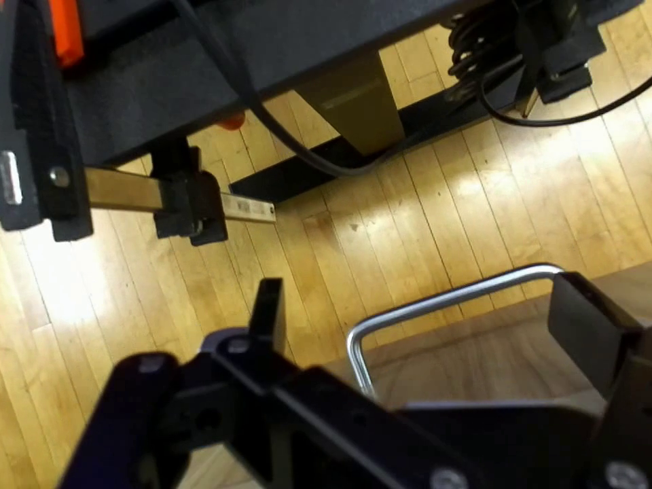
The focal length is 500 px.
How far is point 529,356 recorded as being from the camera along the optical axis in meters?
0.197

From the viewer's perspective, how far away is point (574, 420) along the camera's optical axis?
91 mm

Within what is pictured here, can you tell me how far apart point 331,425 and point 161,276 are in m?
1.066

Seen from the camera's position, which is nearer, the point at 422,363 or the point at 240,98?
the point at 240,98

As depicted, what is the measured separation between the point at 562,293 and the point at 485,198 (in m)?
0.814

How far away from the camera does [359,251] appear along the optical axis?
0.985 meters

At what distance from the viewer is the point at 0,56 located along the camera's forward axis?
173mm

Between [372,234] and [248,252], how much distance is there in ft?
0.860

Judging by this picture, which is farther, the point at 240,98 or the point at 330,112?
the point at 330,112

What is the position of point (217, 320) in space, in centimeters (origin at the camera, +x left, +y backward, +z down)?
(23.0, -105.6, 16.1)

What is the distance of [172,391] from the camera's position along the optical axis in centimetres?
10.2

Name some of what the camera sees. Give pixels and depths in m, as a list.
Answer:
- bar clamp [192,197]: 0.266 m
- dark table [306,41]: 0.192 m
- silver handle [457,298]: 0.229 m

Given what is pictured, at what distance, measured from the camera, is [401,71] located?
37.10 inches

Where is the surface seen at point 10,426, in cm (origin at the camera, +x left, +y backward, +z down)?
(74.9, -118.3, 43.2)

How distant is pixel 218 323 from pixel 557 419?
3.322 feet

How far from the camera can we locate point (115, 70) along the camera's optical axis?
0.685 feet

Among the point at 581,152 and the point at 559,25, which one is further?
the point at 581,152

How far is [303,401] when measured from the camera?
8.8 centimetres
